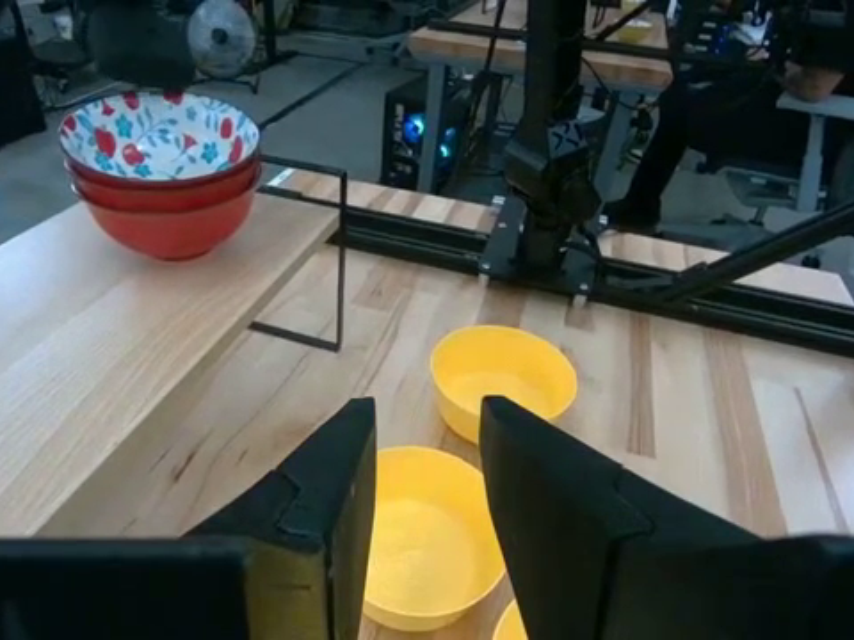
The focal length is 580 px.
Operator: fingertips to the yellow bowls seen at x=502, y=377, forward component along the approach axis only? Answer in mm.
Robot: 377 millimeters along the approach axis.
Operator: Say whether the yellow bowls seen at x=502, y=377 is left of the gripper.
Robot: no
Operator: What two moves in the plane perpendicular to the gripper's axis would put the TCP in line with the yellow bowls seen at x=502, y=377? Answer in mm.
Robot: Move the gripper 98 millimeters to the right and 167 millimeters down.
